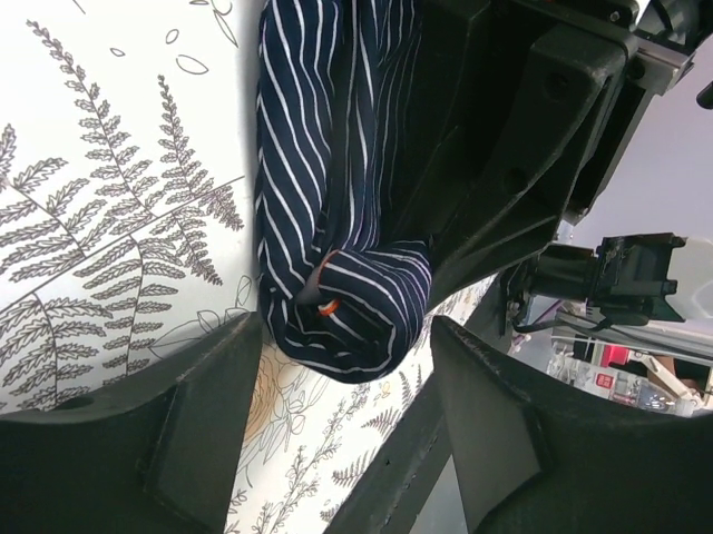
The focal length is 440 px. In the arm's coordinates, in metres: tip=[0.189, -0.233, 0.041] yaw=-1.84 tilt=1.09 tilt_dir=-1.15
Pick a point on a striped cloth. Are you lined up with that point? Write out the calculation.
Striped cloth: pixel (338, 58)
Where the gripper would land, going straight down: (343, 323)
Offset right in the picture ≈ 0.021 m
Offset up in the picture ≈ 0.089 m
Picture right, in the arm's axes = (cos(yaw), sin(yaw)) = (cos(-1.84), sin(-1.84)) = (-0.266, -0.964)
Picture up, in the arm's axes = (-sin(yaw), cos(yaw)) = (0.964, -0.266)
Move = offset right × picture right + offset up × picture up = 0.021 × (-0.266, -0.964) + 0.089 × (0.964, -0.266) = (0.080, -0.044) m
Target = tip + move = (0.189, -0.233) + (0.080, -0.044) = (0.269, -0.277) m
Distance to move = √(0.080² + (-0.044)²) = 0.091 m
Lined up (within 0.02 m)? 0.091 ≥ 0.02, so no
